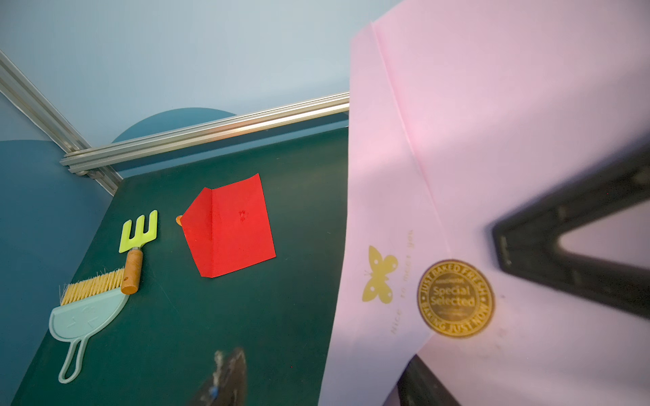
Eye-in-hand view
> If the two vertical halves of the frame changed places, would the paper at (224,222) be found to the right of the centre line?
Yes.
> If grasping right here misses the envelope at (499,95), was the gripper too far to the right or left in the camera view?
Left.
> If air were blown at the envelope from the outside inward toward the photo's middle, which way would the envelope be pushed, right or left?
Left.
